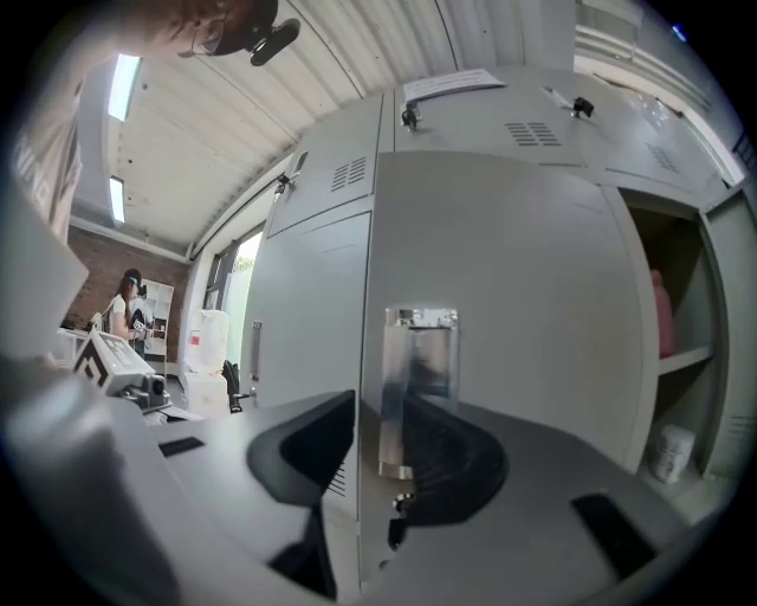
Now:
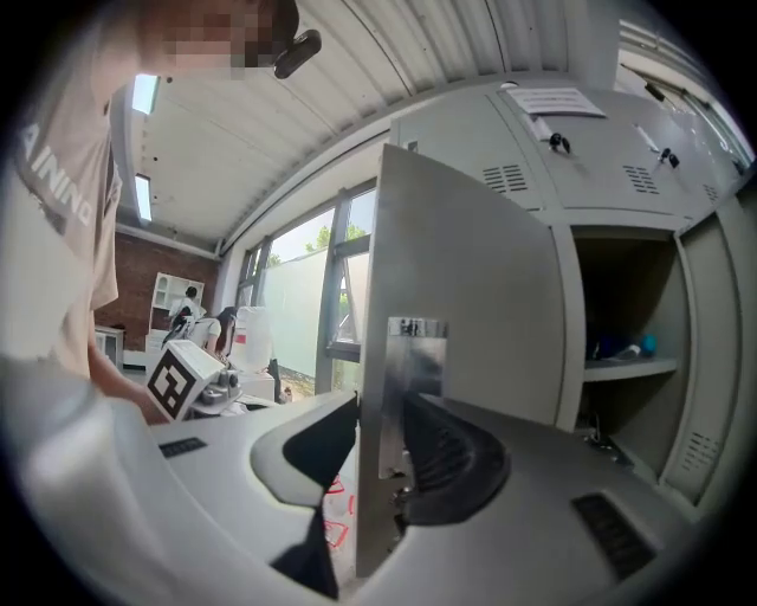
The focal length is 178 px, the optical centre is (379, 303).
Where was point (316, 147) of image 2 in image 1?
[278, 154]
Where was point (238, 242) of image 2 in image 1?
[207, 245]
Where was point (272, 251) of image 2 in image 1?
[238, 255]
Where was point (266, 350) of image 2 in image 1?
[220, 353]
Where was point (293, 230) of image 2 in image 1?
[258, 234]
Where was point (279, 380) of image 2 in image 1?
[238, 383]
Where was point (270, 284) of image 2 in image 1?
[234, 288]
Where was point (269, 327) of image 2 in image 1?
[222, 330]
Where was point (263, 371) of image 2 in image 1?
[216, 372]
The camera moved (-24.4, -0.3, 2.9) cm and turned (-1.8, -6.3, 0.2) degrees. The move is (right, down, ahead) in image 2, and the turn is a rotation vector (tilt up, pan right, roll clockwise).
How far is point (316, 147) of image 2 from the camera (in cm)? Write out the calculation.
In image 1: (278, 154)
Lens distortion: too large to triangulate
Estimated depth ≈ 135.1 cm
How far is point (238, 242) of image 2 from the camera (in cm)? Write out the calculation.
In image 1: (207, 245)
Lens distortion: too large to triangulate
Estimated depth ≈ 258.8 cm
